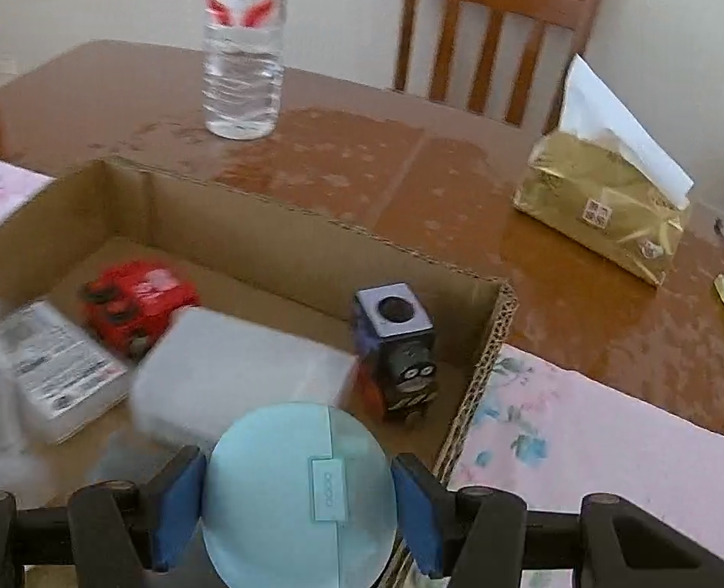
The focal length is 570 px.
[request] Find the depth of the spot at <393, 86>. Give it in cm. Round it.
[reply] 116
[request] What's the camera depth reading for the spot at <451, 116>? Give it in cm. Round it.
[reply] 56
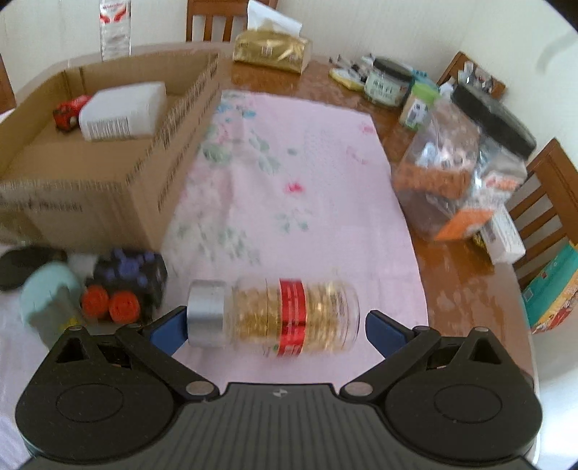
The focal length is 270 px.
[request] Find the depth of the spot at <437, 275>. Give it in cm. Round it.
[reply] 22
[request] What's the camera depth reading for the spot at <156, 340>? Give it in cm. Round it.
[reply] 9
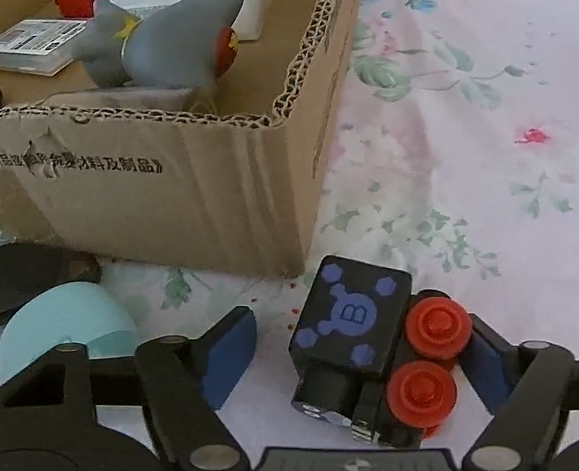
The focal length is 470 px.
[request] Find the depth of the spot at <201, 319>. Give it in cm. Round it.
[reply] 17
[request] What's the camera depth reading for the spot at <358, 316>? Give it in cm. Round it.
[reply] 14
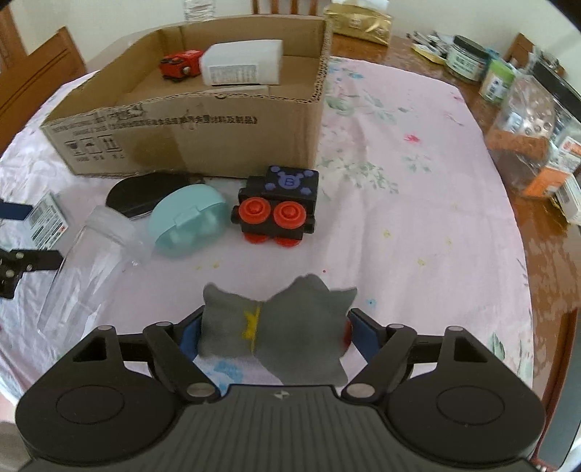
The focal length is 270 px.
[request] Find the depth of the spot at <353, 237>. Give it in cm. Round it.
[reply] 18
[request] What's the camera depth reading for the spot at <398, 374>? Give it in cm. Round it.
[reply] 6
